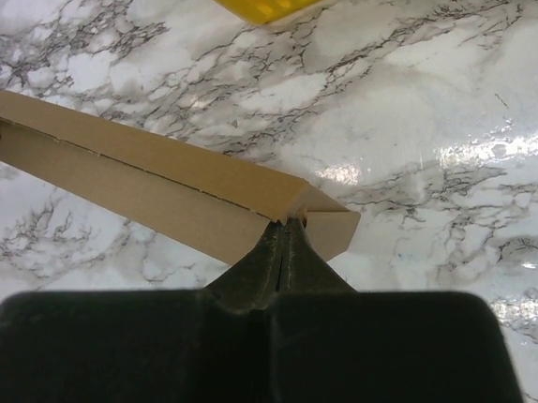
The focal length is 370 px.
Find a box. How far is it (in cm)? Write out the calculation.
Position in the image: (211, 201)
Opposite edges: (156, 230), (183, 142)
Size in pixels = √((183 − 156)² + (230 − 142)²) = 92 px
Physical size ≈ 4.5 cm
Depth = focal length × physical size ÷ size in pixels = 370 × 4.5 ÷ 92 = 18.1 cm
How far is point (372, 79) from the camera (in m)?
0.277
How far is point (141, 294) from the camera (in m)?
0.035
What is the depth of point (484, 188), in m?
0.249
